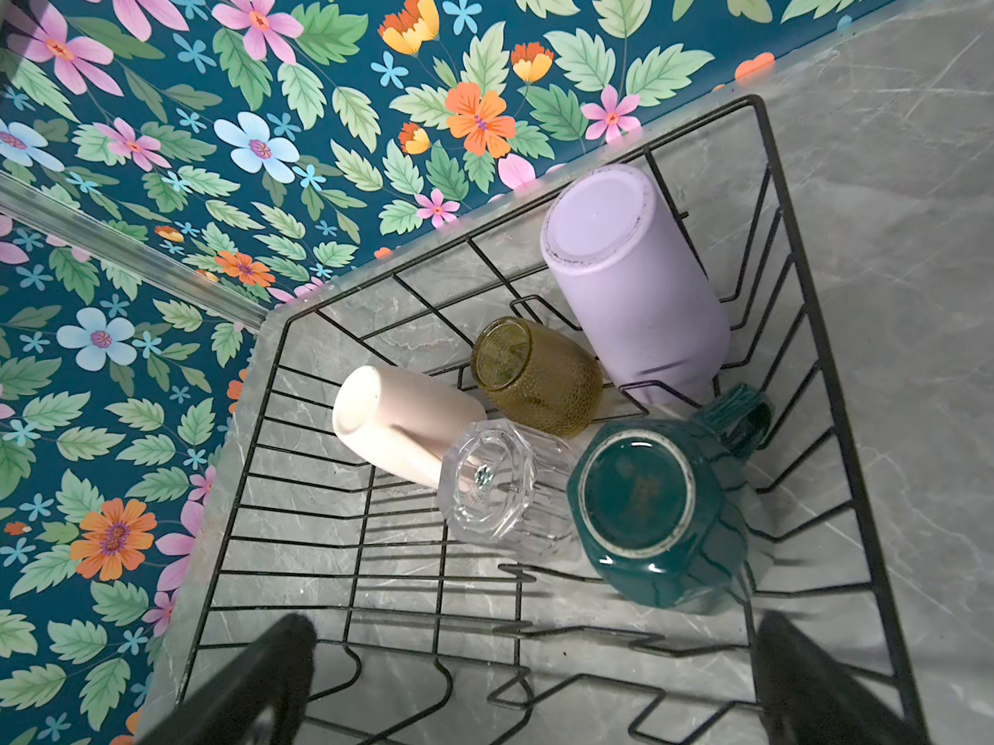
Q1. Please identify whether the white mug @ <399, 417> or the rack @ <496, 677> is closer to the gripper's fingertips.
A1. The white mug

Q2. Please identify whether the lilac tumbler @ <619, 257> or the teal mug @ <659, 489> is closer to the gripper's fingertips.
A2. The teal mug

